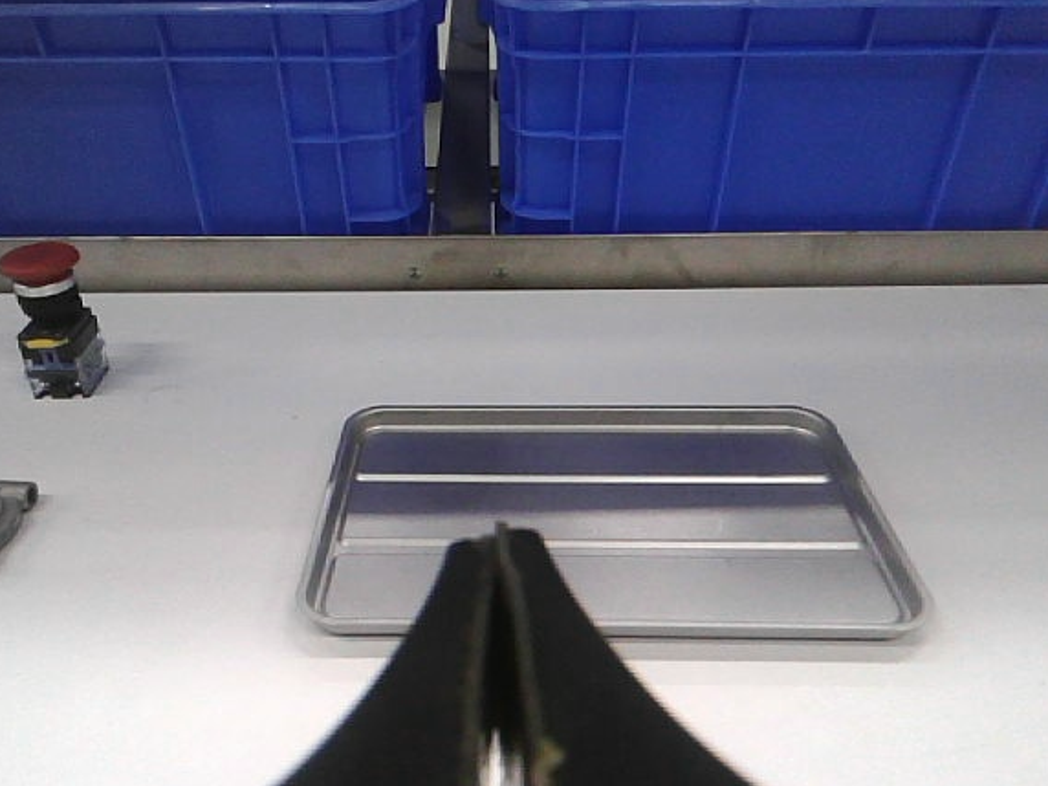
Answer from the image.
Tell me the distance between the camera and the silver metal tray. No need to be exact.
389 mm.
